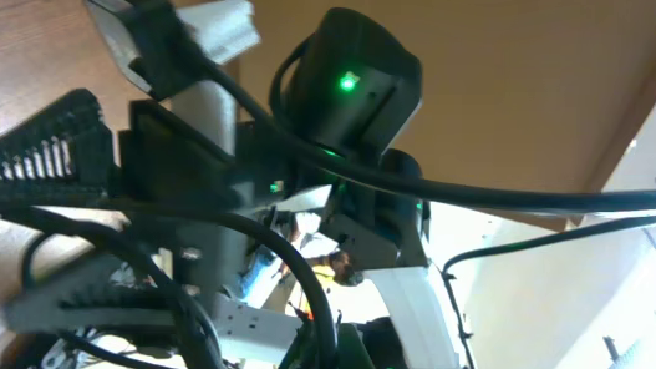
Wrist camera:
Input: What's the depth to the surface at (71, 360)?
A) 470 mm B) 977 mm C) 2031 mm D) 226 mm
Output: A
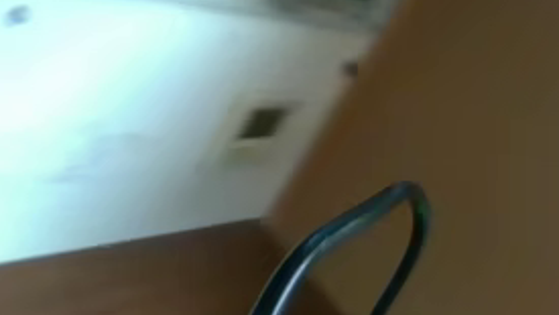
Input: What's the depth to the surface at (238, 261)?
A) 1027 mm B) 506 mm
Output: A
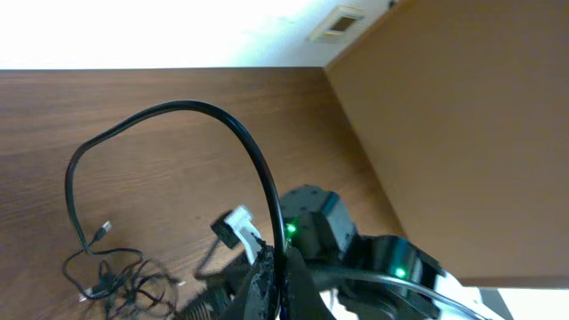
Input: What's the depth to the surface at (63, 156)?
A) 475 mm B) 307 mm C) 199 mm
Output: A
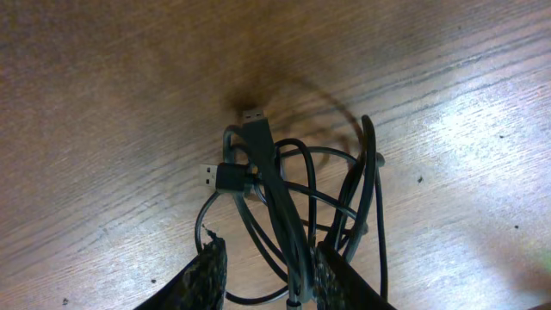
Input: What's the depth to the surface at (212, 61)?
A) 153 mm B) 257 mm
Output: A
